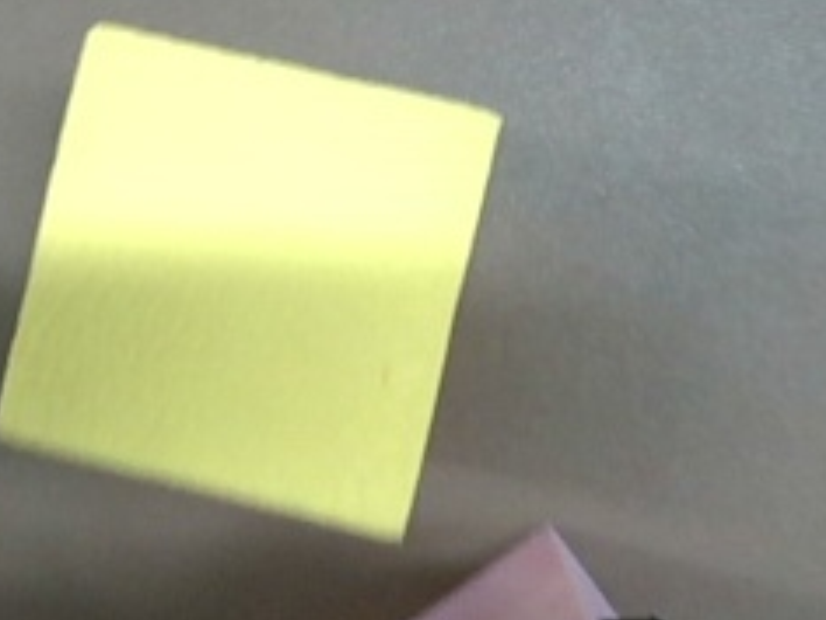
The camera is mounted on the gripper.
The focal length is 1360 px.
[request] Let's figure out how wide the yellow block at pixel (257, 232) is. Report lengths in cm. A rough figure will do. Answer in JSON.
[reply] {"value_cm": 6}
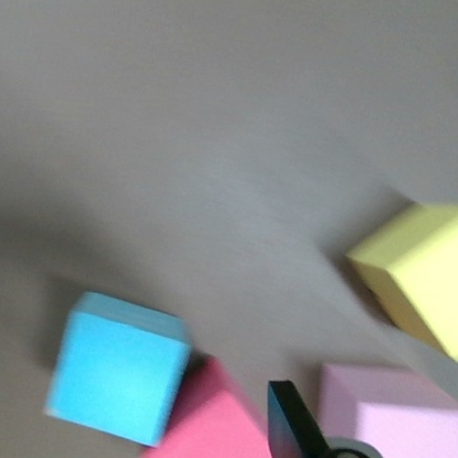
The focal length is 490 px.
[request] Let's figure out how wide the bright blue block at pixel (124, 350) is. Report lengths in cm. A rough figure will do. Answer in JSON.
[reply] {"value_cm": 6}
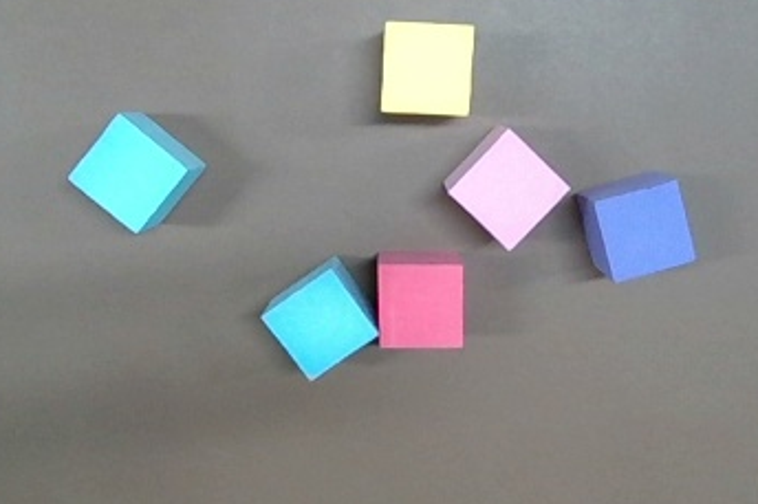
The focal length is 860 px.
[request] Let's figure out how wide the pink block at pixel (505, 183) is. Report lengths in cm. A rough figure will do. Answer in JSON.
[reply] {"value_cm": 6}
